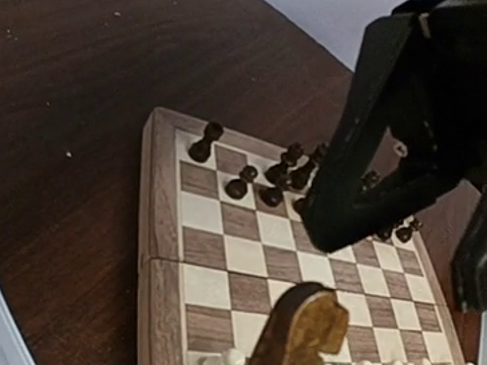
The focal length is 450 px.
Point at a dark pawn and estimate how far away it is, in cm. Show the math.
Pixel: (201, 149)
Opposite edges: (194, 161), (215, 123)
Size in pixels = √((215 − 194)² + (161 − 123)²) = 43 px
Actual size ≈ 3.3 cm
Distance from the camera = focal length × actual size ÷ size in pixels = 450 × 3.3 ÷ 43 = 34.5 cm
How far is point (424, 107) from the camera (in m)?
0.137
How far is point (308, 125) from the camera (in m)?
0.511
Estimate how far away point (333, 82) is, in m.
0.628
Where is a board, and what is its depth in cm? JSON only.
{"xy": [220, 257], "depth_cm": 29.1}
